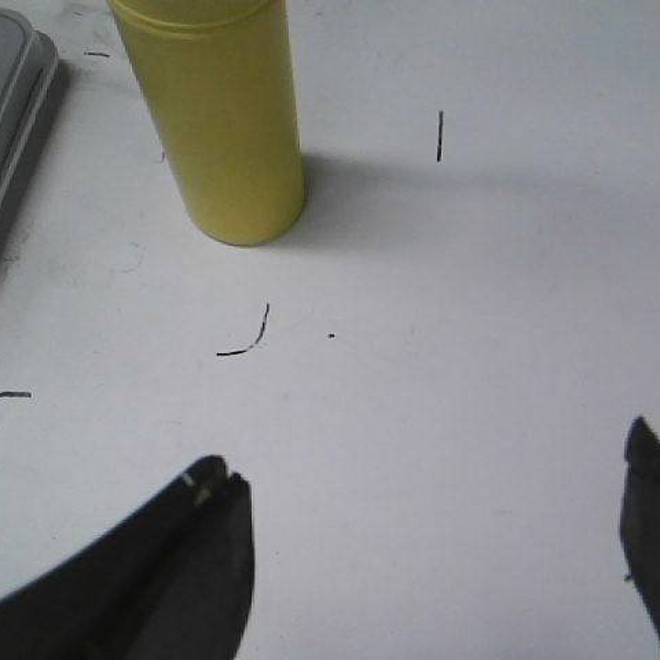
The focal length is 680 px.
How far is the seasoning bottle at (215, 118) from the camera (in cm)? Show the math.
True size ≈ 6.0 cm
Edge pixels: (155, 125), (296, 110)
Size in pixels = √((296 − 155)² + (125 − 110)²) = 142 px
Depth = focal length × true size / size in pixels = 680 × 6.0 / 142 = 28.7 cm
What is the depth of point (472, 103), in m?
0.423
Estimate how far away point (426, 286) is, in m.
0.363
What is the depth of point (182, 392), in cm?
32.5
